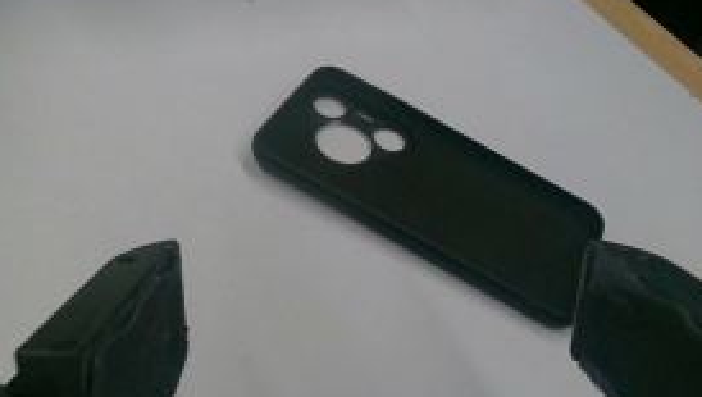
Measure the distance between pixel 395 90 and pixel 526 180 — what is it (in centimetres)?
8.8

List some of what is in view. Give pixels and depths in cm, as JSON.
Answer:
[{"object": "phone case", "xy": [429, 188], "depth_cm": 27.3}]

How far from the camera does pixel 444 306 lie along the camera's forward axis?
9.25 inches

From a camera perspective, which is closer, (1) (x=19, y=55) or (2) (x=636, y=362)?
(2) (x=636, y=362)

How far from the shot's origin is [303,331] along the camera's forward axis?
0.691 feet

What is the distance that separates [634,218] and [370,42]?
0.179 m

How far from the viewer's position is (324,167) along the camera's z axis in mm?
263

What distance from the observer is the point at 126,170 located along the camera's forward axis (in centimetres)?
23.9

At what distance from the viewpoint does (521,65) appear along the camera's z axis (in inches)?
14.49

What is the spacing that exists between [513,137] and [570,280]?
0.096 meters

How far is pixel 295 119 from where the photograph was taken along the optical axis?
277 mm

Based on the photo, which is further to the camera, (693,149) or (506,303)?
(693,149)

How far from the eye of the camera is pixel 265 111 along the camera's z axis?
28.3cm

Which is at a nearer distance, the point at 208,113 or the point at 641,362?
the point at 641,362

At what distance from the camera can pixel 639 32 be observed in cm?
47.8

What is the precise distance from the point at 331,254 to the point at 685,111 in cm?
28.3

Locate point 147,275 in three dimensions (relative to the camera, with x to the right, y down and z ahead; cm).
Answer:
(-3.0, 1.1, 8.0)

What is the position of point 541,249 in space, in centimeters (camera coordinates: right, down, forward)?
(8.9, 2.4, 26.4)
